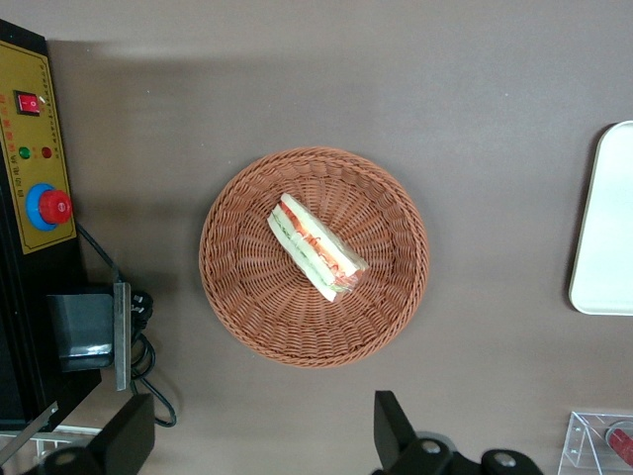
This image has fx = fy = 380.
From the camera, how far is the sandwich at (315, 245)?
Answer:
43.8 centimeters
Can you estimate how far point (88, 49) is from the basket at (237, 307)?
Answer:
38.5 centimeters
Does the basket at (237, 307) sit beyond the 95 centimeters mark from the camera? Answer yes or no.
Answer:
no
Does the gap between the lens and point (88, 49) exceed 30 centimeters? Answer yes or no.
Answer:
yes
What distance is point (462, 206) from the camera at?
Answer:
52.5 centimeters
